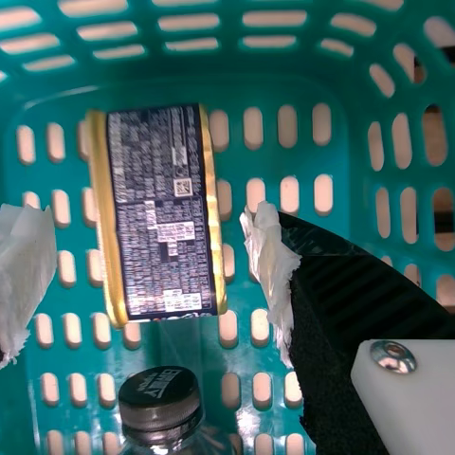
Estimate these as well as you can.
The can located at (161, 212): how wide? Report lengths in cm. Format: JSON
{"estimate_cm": 4.9}
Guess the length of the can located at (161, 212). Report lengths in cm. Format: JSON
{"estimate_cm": 8.8}
